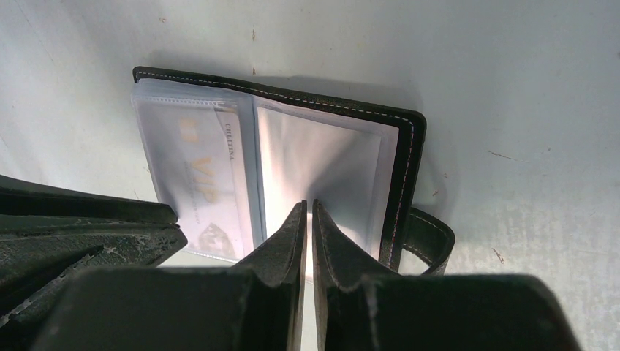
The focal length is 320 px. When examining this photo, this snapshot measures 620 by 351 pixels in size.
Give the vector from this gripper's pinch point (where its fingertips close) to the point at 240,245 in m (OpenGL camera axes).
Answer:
(-0.038, -0.021, -0.024)

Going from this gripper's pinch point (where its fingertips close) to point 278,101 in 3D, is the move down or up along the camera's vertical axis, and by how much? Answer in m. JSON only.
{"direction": "up", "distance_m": 0.048}

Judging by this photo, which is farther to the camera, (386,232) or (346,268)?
(386,232)

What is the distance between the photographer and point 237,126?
0.140 metres

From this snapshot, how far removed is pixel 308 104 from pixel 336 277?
7.8 centimetres

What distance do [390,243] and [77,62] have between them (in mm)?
231

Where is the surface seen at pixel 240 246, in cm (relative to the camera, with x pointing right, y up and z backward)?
(-4.0, -3.9, -17.4)

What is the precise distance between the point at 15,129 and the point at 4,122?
0.073 feet

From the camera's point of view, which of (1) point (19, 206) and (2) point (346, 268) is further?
(1) point (19, 206)

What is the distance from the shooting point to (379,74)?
0.374 ft

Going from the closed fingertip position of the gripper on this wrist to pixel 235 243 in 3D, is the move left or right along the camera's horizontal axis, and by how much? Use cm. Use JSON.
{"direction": "left", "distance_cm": 4.1}

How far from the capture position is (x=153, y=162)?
166 millimetres

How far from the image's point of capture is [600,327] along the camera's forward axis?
11.2 cm

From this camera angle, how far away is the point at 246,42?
13.7cm

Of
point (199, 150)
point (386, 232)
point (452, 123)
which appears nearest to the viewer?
point (452, 123)

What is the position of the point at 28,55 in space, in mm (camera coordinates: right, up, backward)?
(-217, 91, -238)

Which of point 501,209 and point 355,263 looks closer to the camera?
point 355,263

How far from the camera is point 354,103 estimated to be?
0.395ft

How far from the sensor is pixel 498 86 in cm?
9.7

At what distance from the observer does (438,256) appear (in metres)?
0.126

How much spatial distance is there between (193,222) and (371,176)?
10.6 centimetres

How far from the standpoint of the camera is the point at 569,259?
0.108 m

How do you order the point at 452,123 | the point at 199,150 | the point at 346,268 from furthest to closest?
the point at 199,150 > the point at 452,123 > the point at 346,268

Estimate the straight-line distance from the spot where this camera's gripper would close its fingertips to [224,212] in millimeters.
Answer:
47

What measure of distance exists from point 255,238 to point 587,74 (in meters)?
0.149

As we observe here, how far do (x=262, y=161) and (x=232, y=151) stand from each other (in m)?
0.015

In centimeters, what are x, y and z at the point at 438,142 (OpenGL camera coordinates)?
(4.5, 1.2, -11.4)
